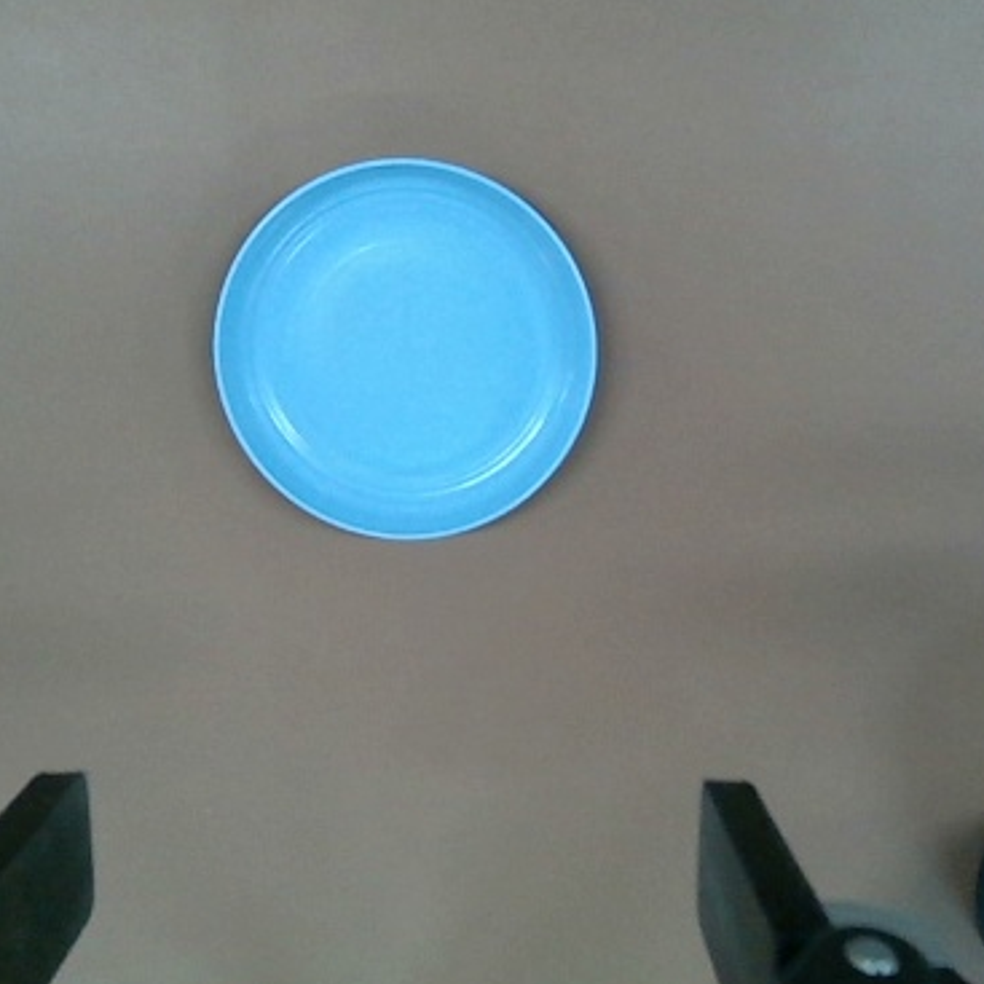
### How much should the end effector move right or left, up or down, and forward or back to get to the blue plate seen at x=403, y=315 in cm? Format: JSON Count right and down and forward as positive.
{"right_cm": -2.3, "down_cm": -7.4, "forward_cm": 40.3}

